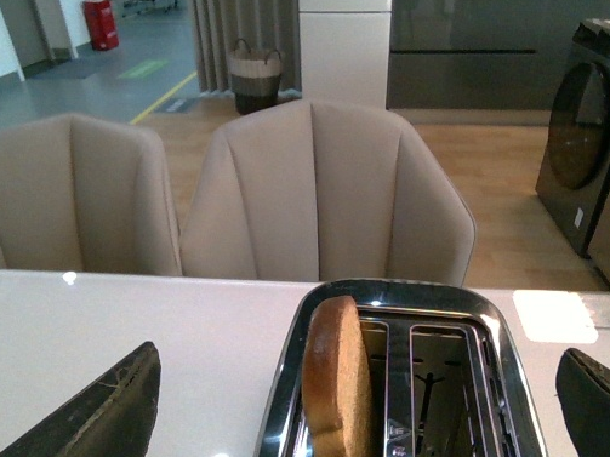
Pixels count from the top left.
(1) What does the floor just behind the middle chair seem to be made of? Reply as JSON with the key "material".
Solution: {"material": "wood"}
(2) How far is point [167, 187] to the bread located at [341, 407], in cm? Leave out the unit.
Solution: 63.8
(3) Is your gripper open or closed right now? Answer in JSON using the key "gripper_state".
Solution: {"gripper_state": "open"}
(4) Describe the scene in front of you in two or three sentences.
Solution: A toaster with a shiny top sits on a white table, with a slice of bread sticking up out of it. Beige padded chairs stand along the far side of the table. Behind them is a room with a wooden floor, a dark basket, a black front-loading appliance on the right and a red container in the far left.
